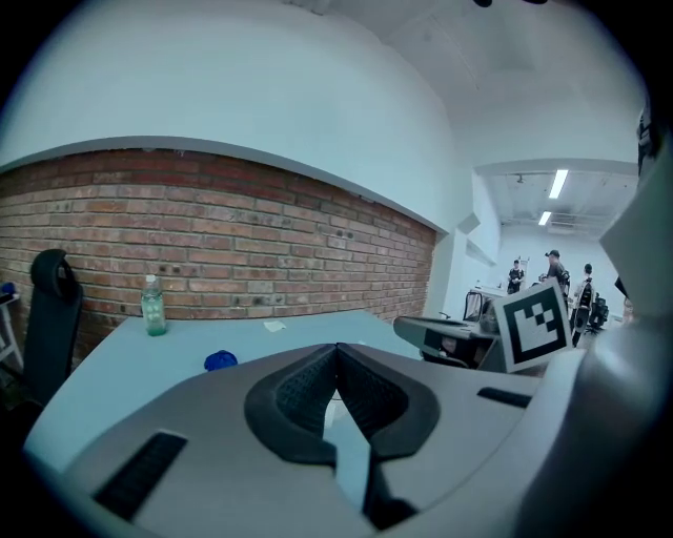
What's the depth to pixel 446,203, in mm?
It's about 1225 mm away.
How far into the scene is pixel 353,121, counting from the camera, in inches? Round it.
The camera is 25 in from pixel 353,121.
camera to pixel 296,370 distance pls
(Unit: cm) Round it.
Somewhere near 7 cm.
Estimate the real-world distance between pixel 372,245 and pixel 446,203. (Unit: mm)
Somewhere around 923 mm.
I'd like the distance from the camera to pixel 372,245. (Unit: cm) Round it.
The depth is 99 cm.
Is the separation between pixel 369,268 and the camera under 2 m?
Yes.
